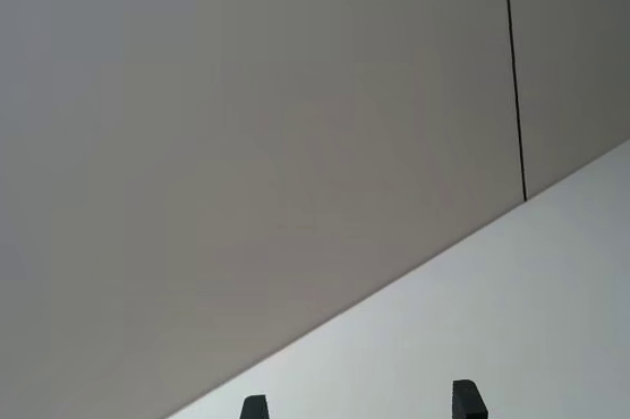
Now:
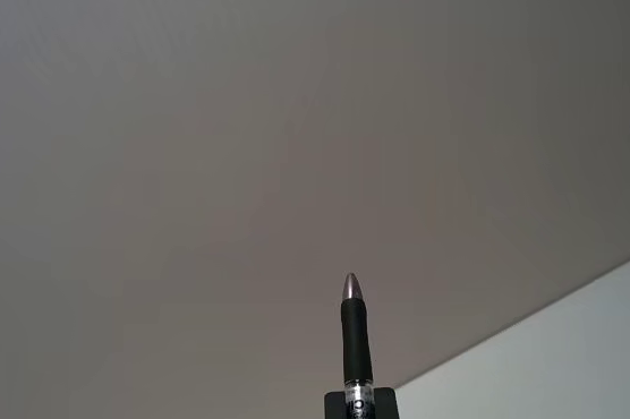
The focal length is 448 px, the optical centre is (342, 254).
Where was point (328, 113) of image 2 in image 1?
[171, 54]
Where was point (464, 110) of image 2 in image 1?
[329, 57]
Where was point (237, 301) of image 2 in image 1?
[78, 271]
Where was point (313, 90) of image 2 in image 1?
[150, 25]
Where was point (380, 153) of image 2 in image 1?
[237, 102]
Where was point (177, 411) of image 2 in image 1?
[13, 401]
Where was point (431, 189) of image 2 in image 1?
[298, 143]
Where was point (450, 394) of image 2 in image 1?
[328, 355]
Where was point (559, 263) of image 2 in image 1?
[436, 219]
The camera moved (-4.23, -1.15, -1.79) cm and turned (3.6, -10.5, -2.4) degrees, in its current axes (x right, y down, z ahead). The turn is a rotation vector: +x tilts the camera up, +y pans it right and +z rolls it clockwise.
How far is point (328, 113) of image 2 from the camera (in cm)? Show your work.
In image 1: (171, 54)
Lens distortion: small
With the camera's turn undone = (171, 54) rotated by (-3.6, 10.5, 2.4) degrees = (270, 91)
Disparity in x = 270 - 328 = -58 px
Pixels from centre = 270 - 342 = -72 px
Depth = (focal length · move right - pixels from centre · move ahead) / disparity = (448 · (-4.23) - (-72) · (-1.79)) / (-58) = (-1895.04 - 128.88) / (-58) = -2023.92 / (-58) = 34.9 cm
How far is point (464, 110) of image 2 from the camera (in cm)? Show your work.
In image 1: (329, 57)
Lens distortion: small
With the camera's turn undone = (329, 57) rotated by (-3.6, 10.5, 2.4) degrees = (419, 89)
Disparity in x = 419 - 464 = -45 px
Pixels from centre = 419 - 342 = 77 px
Depth = (focal length · move right - pixels from centre · move ahead) / disparity = (448 · (-4.23) - 77 · (-1.79)) / (-45) = (-1895.04 - (-137.83)) / (-45) = -1757.21 / (-45) = 39.0 cm
